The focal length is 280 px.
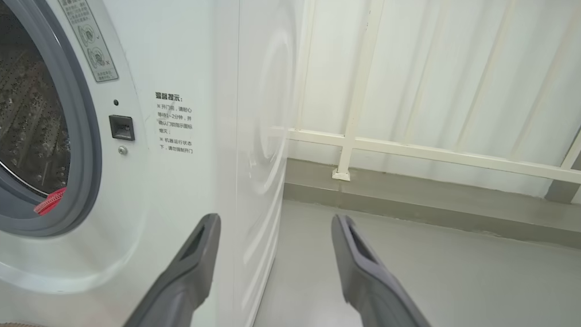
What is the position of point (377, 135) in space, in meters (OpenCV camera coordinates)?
(0.324, -0.105, 1.106)

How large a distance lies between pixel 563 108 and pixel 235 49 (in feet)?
4.022

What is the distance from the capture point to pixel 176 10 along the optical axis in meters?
0.179

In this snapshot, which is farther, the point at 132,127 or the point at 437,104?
the point at 437,104

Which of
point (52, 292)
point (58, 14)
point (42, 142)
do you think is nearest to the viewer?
point (58, 14)

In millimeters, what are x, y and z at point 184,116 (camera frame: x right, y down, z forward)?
(-80, -36, 206)

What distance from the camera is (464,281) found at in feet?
2.628

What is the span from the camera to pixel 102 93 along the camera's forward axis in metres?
0.229

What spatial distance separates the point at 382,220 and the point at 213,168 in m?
0.940

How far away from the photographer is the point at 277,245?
31.44 inches

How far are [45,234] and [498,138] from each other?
50.45 inches

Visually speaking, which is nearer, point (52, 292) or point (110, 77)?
point (110, 77)

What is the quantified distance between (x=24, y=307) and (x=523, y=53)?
1378 millimetres

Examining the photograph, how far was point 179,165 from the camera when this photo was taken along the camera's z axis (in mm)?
222

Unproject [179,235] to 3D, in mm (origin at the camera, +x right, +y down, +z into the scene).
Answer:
(-103, 67, 250)

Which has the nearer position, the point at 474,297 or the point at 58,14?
the point at 58,14

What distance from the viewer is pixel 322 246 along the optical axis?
83.7cm

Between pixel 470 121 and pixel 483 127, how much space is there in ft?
0.236

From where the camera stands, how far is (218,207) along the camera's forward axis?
0.240 m

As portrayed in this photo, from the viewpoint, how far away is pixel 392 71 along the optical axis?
101.2 cm

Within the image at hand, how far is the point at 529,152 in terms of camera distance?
3.473 feet

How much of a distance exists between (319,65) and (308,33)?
0.372 ft

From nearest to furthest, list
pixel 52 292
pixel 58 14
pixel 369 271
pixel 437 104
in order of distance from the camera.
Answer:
pixel 369 271, pixel 58 14, pixel 52 292, pixel 437 104
